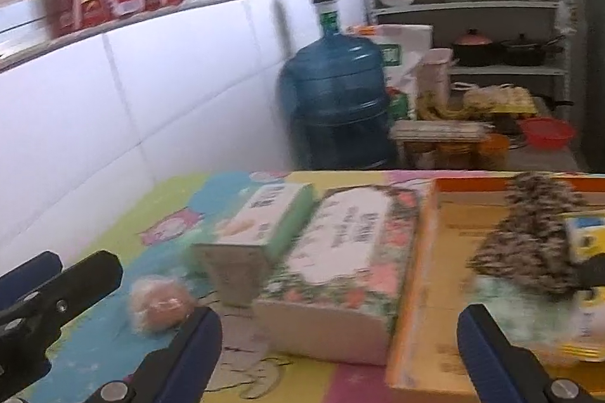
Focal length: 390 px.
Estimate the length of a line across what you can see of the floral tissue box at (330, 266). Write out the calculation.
True span ≈ 7.8 cm
Edges: (286, 256), (404, 283)
Apparent span = √((404 − 286)² + (283 − 256)²) = 121 px
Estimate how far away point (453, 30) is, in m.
1.963
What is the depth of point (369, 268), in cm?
23.3
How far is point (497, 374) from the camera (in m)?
0.082
